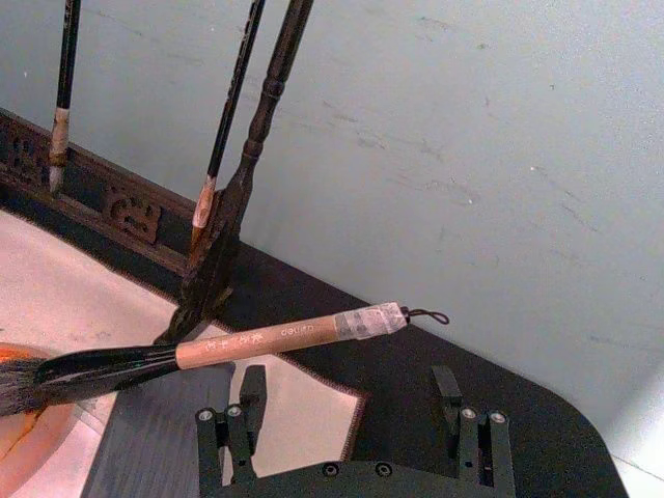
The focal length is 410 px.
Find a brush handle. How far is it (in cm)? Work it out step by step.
Position in the image: (369, 322)
Endpoints: (176, 360), (403, 315)
Size in pixels = sqrt((403 - 176)^2 + (360 - 315)^2) = 231 px
Real size ≈ 11.4 cm
Distance from the camera = focal length * real size / size in pixels = 410 * 11.4 / 231 = 20.2 cm
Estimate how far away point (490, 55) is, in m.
0.365
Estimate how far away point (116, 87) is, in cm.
47.8
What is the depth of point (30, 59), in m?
0.495
